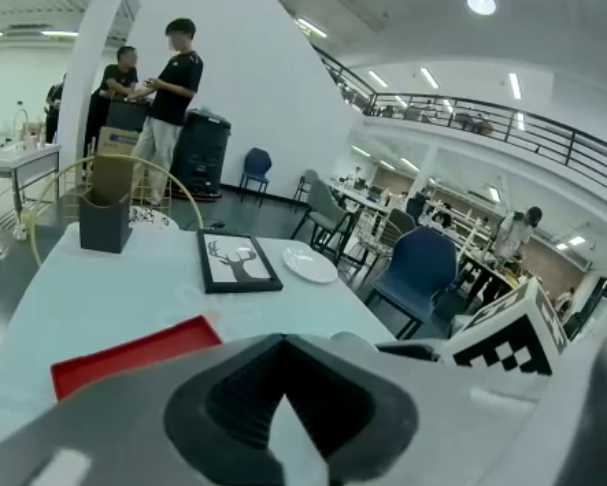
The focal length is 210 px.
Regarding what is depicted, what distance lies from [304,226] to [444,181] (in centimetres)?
370.3

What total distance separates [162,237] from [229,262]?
16.5 cm

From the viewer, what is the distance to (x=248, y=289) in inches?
14.33

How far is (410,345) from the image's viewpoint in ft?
0.691

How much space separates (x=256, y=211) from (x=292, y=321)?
2.547m

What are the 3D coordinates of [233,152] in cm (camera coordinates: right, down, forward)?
(-101.6, -134.1, 277.1)

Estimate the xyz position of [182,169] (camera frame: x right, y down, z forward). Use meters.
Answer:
(-1.327, -0.821, 1.975)

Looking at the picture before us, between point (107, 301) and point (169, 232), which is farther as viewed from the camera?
point (169, 232)

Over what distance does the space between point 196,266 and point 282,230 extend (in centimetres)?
218.4

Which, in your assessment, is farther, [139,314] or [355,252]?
[355,252]

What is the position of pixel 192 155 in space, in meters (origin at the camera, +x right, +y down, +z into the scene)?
(-1.212, -0.971, 1.966)

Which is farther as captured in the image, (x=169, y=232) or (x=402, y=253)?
(x=402, y=253)

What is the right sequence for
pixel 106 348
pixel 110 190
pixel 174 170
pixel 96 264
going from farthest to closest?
pixel 174 170
pixel 110 190
pixel 96 264
pixel 106 348

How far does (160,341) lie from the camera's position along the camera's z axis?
0.689 ft

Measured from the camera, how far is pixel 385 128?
4396 mm

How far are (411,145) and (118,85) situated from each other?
5.345 metres

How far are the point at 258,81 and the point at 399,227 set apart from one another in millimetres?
2707

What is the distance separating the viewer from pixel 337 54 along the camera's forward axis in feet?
12.361

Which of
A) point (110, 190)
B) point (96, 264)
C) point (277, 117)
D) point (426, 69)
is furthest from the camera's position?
point (426, 69)

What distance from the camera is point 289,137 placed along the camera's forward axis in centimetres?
310.5

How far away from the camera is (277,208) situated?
319.5cm

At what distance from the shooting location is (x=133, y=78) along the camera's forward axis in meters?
1.422

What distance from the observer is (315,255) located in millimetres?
584
